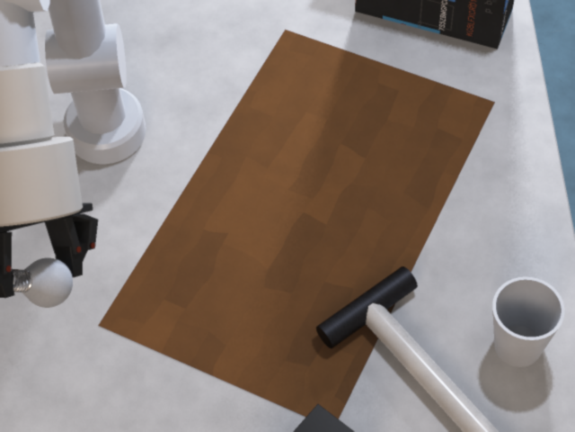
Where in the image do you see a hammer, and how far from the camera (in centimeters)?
(402, 346), 116.7 centimeters

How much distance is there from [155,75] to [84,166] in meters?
0.145

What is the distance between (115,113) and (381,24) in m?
0.344

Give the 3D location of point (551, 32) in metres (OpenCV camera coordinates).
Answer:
(0.523, -0.363, 2.375)

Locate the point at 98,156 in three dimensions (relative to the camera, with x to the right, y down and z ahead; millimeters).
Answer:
(-207, -65, 1312)

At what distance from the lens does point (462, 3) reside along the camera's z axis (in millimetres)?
1353

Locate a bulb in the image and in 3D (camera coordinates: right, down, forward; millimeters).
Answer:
[44, 282], at (-179, 49, 882)

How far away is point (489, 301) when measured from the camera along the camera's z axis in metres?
1.218

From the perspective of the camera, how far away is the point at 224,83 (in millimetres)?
1384

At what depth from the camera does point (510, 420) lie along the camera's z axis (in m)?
1.148

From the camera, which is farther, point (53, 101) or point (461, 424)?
point (53, 101)

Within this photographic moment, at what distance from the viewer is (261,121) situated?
1.351 m

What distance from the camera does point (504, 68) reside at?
1378 millimetres

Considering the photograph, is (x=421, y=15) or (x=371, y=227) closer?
(x=371, y=227)

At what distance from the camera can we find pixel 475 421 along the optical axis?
1.121 metres

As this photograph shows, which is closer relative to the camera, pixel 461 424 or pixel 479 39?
pixel 461 424

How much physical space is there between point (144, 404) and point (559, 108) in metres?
1.340

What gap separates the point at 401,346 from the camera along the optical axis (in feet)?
3.831

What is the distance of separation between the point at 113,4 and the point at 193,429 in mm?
564
